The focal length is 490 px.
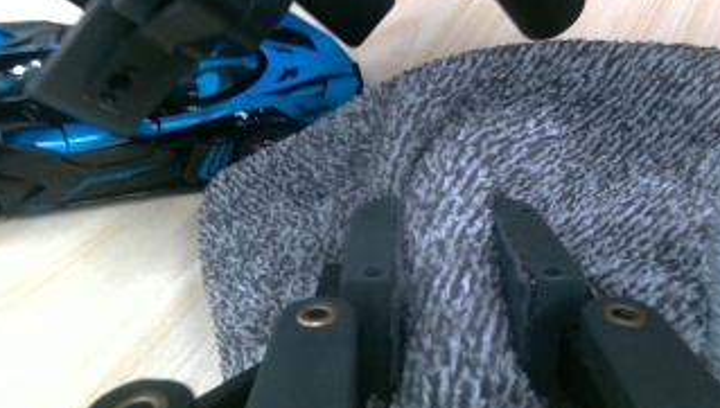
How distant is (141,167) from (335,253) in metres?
0.084

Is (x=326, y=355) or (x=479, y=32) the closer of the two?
(x=326, y=355)

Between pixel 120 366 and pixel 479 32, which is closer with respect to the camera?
pixel 120 366

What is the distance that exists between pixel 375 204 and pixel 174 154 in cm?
8.2

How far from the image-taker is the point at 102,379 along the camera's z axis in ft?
0.409

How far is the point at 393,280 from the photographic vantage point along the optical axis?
0.236 feet

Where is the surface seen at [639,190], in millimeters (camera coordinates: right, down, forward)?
(52, -3, 87)

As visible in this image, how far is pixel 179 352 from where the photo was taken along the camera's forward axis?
0.421ft

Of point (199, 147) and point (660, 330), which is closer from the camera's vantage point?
point (660, 330)

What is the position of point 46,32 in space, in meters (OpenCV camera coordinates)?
(-0.099, -0.054, 0.162)

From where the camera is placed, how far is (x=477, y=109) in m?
0.095

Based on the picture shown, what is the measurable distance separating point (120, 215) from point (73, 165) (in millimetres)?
20

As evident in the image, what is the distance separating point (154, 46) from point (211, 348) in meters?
0.074

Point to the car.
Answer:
[86, 129]

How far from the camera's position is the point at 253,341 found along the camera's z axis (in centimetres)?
9.1

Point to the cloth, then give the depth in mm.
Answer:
(547,129), 92 mm

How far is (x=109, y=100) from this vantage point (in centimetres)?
12.3

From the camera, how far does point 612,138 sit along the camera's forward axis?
0.091 meters

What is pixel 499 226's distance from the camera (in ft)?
0.269
